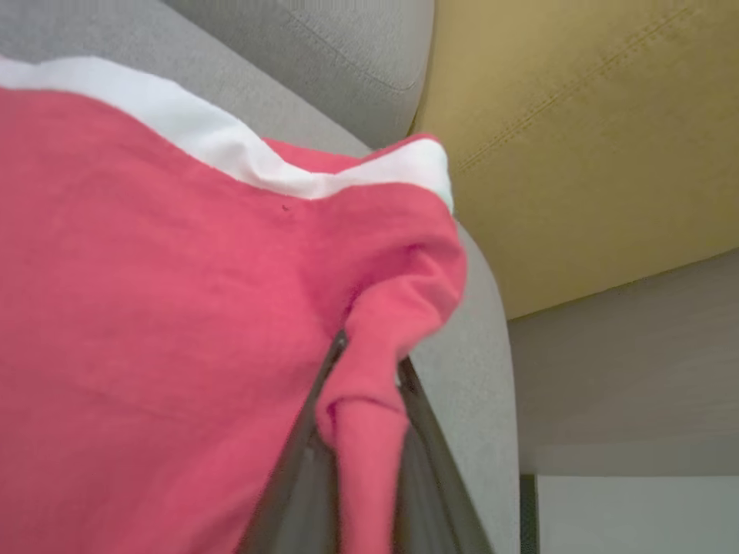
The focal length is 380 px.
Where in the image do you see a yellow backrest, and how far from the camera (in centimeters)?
(637, 115), 30.3 centimeters

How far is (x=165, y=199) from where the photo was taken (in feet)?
0.385

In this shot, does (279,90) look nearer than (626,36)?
Yes

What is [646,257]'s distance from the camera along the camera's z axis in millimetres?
428

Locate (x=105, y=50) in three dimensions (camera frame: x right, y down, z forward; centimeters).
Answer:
(-11.1, -9.6, 16.1)

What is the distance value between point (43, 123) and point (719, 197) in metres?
0.478

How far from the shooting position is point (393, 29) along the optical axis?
0.398 m

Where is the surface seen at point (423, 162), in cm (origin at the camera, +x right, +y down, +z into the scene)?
(1.5, -3.2, 10.9)

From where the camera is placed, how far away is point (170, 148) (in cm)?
12.1

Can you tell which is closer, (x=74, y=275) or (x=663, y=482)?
(x=74, y=275)

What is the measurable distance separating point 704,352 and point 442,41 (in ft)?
1.546

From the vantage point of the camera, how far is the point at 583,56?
30.7 cm

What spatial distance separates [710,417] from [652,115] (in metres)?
0.315

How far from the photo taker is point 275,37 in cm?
33.1

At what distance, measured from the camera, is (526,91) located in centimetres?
34.3

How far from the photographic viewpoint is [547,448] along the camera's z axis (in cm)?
52.0

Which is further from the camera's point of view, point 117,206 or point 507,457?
point 507,457

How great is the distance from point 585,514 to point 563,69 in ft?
2.276
